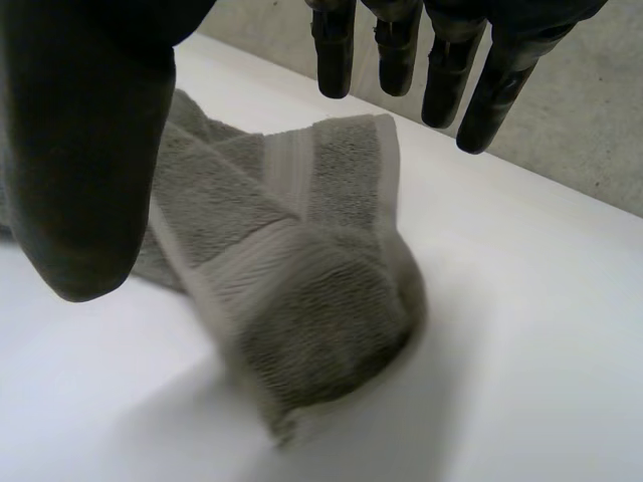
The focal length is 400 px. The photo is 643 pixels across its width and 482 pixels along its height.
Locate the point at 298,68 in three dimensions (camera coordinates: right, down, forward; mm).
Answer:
(-36, -318, 743)

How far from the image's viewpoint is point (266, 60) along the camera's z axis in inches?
30.44

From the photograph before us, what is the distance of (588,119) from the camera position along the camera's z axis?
0.522 metres

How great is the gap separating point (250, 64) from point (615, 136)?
57.7cm

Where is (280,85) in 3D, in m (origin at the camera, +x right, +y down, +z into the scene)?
(-0.059, -0.242, 0.630)

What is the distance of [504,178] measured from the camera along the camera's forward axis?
527mm

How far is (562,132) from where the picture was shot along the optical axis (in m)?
0.543

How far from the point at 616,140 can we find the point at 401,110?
0.303 metres

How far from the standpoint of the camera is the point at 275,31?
2.441ft

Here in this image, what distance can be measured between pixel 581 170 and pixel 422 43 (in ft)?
0.971

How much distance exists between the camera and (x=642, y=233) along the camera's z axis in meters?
0.479

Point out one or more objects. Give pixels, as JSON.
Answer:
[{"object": "towel", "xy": [312, 302]}]

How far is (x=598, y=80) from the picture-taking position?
503mm

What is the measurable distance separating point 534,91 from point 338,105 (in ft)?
0.913

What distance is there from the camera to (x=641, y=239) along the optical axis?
0.465 m
